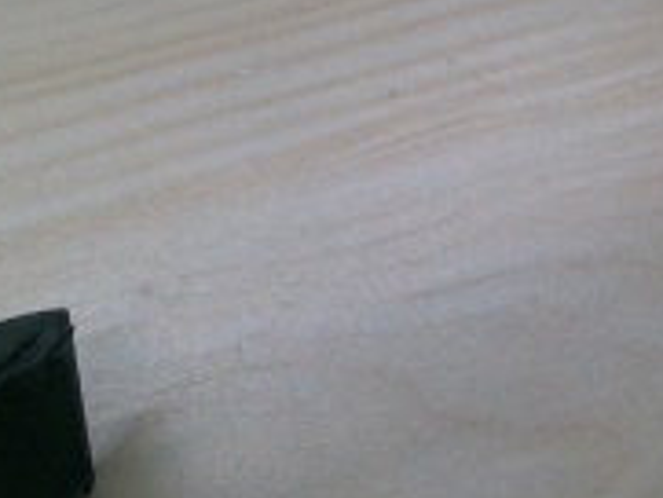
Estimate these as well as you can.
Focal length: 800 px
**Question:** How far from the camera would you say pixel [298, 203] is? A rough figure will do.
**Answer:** 12 cm

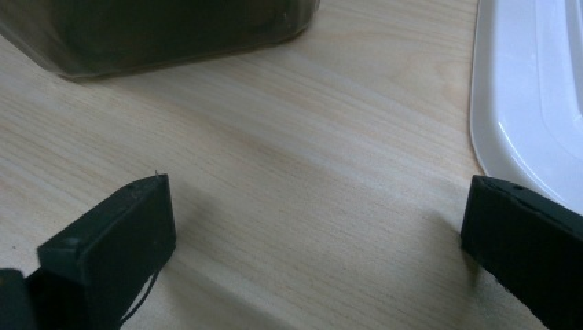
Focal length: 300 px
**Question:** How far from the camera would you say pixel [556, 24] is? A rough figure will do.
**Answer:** 13 cm

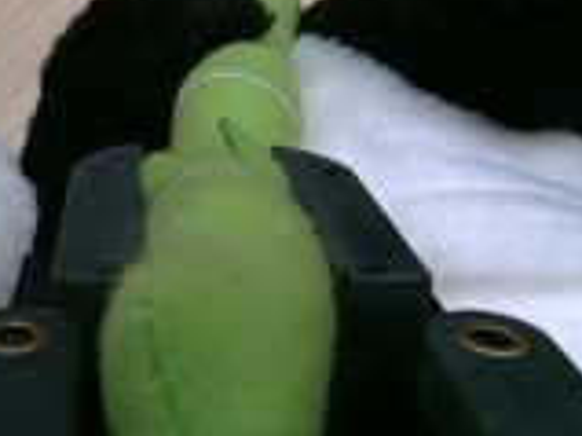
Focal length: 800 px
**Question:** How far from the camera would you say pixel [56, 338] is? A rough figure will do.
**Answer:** 7 cm

